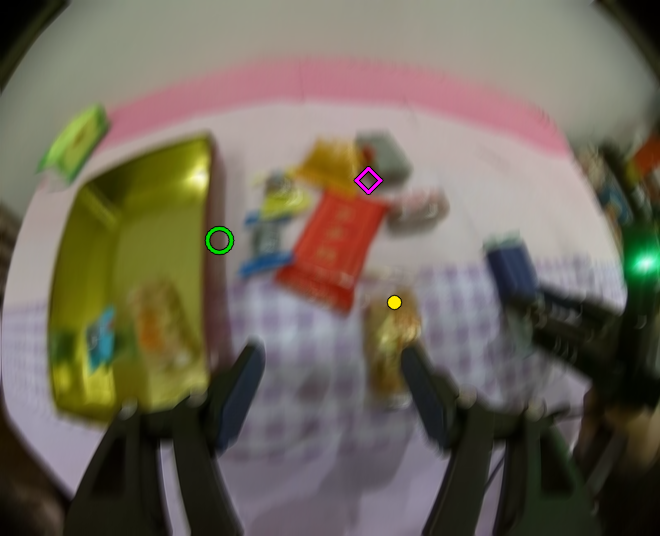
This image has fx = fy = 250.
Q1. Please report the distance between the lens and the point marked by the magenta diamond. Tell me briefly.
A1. Around 225 mm.

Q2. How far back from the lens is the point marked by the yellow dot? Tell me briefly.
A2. Roughly 176 mm.

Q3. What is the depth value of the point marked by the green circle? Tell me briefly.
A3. It's about 180 mm away.

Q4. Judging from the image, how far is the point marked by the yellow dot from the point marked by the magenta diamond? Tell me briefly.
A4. About 121 mm, straight-line.

